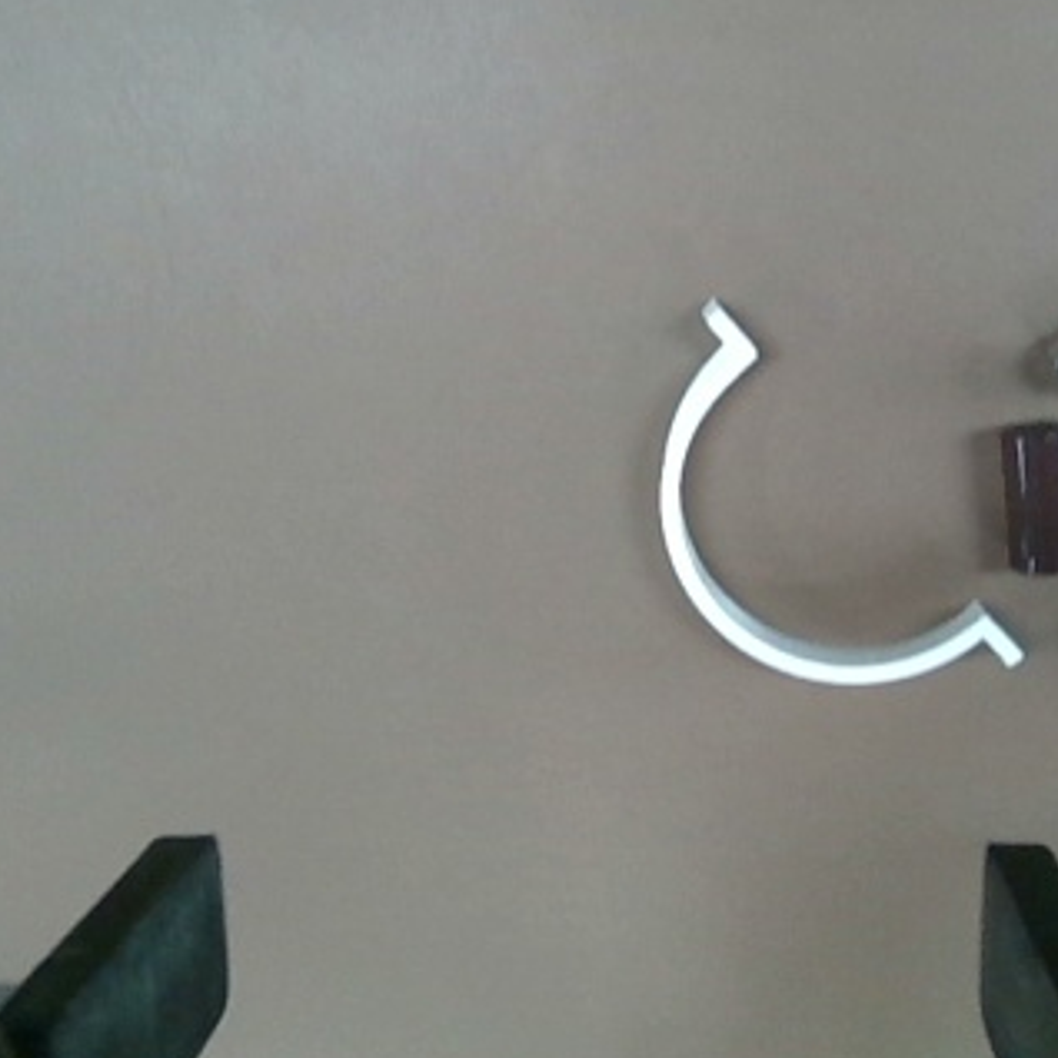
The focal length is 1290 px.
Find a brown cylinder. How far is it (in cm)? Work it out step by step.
Location: (1039, 497)
Opposite edges: (1034, 423), (1043, 572)
Span in the image = sqrt((1043 - 1034)^2 + (572 - 423)^2) = 149 px
Actual span ≈ 6.3 cm
Depth = focal length * actual span / span in the image = 1290 * 6.3 / 149 = 54.5 cm
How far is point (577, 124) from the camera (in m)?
0.537
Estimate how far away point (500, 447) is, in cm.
56.3
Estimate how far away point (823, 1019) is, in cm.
60.9
